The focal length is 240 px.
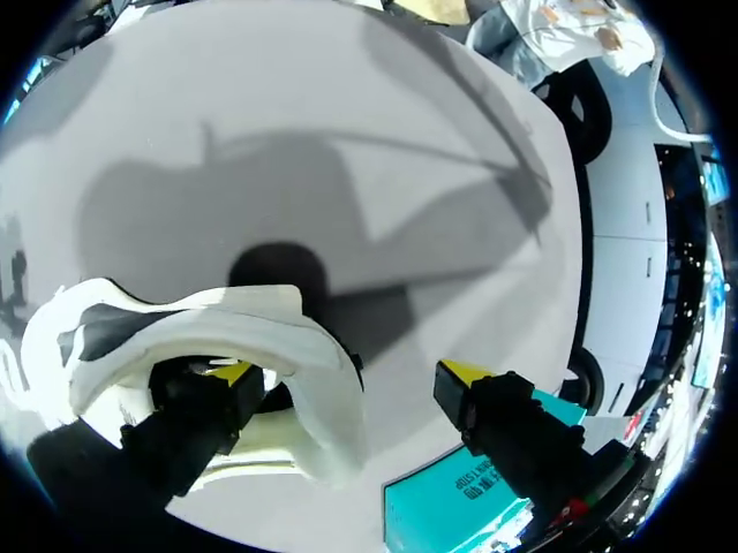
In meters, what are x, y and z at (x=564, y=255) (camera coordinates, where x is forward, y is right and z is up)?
(0.374, 0.421, 0.043)

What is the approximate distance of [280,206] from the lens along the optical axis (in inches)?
6.28

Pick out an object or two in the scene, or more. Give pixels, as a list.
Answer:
- white heel collar (302, 366)

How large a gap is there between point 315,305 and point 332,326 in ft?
0.072

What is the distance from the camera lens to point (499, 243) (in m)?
0.261

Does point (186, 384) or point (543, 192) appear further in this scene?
point (543, 192)

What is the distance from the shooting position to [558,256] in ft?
1.173

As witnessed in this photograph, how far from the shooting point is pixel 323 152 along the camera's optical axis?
0.167 m

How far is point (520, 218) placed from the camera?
28.1 centimetres

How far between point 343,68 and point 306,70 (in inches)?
1.40

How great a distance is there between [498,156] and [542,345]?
1.150 feet

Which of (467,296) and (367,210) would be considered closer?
(367,210)

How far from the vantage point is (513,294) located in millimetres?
286

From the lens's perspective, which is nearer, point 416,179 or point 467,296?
point 416,179

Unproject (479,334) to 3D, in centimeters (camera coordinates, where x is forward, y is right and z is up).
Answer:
(26.1, 14.0, -7.0)

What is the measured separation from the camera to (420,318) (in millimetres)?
220

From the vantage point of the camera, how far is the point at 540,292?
0.327m

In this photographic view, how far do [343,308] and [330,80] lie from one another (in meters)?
0.196
